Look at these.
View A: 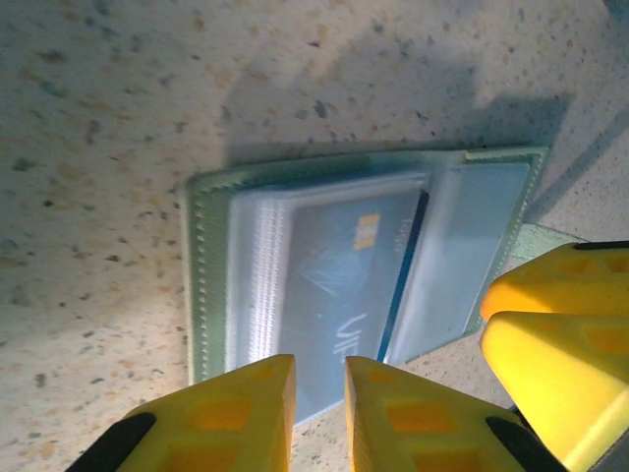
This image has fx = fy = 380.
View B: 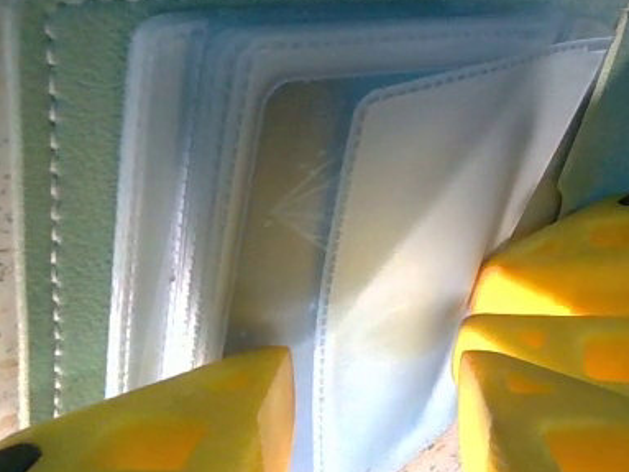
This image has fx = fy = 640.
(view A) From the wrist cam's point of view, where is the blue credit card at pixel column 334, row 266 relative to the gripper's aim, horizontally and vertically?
0.4 centimeters to the right; 1.2 centimeters up

